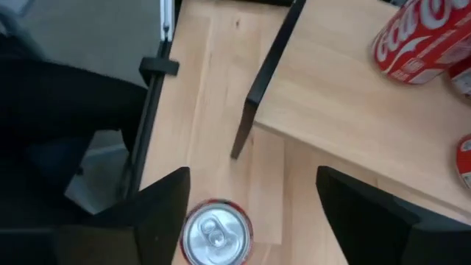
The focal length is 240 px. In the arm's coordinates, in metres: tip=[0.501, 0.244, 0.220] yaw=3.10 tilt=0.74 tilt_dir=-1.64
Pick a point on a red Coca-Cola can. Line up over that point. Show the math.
Red Coca-Cola can: at (421, 43)
Going straight down, the gripper lands at: (244, 196)
Error right in the picture ≈ 0.141 m
Error up in the picture ≈ 0.115 m
Picture right, in the arm's axes = (cos(yaw), sin(yaw)) = (cos(3.10), sin(3.10)) = (-0.999, 0.042)
Picture up, in the arm's axes = (-sin(yaw), cos(yaw)) = (-0.042, -0.999)
Move = error right × picture right + error up × picture up = 0.141 × (-0.999, 0.042) + 0.115 × (-0.042, -0.999) = (-0.146, -0.109) m
Goal = tip + move = (0.501, 0.244) + (-0.146, -0.109) = (0.355, 0.135) m
Length of the move = √((-0.146)² + (-0.109)²) = 0.182 m
Lined up before moving (within 0.02 m)? 0.182 ≥ 0.02, so no
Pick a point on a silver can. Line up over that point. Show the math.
Silver can: at (216, 238)
Going straight down, the gripper lands at: (244, 196)
Error right in the picture ≈ -0.022 m
Error up in the picture ≈ -0.031 m
Picture right, in the arm's axes = (cos(yaw), sin(yaw)) = (cos(3.10), sin(3.10)) = (-0.999, 0.042)
Picture up, in the arm's axes = (-sin(yaw), cos(yaw)) = (-0.042, -0.999)
Move = error right × picture right + error up × picture up = -0.022 × (-0.999, 0.042) + (-0.031) × (-0.042, -0.999) = (0.023, 0.030) m
Goal = tip + move = (0.501, 0.244) + (0.023, 0.030) = (0.524, 0.274) m
Length of the move = √(0.023² + 0.030²) = 0.038 m
Lined up before moving (within 0.02 m)? 0.038 ≥ 0.02, so no
